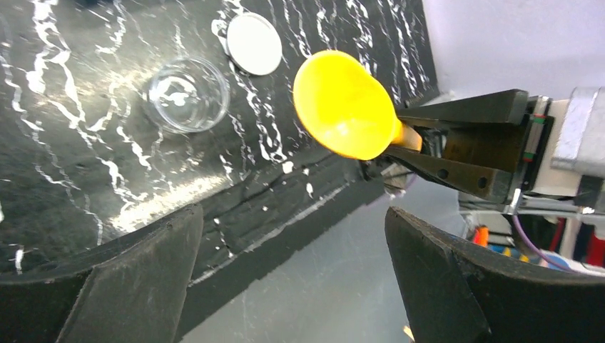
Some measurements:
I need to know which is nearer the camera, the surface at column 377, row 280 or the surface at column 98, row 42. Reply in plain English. Looks like the surface at column 98, row 42.
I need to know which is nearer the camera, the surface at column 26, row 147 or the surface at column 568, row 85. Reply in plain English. Looks like the surface at column 26, row 147.
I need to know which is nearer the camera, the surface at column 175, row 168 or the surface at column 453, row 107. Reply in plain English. Looks like the surface at column 453, row 107.
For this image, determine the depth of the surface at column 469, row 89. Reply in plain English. Roughly 75.3 centimetres from the viewpoint.
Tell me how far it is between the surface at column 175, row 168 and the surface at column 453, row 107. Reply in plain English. Around 31.5 centimetres.
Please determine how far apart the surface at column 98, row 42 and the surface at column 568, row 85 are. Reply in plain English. The distance is about 81.5 centimetres.
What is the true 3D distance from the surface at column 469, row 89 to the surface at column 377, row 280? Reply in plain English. 51.4 centimetres or so.
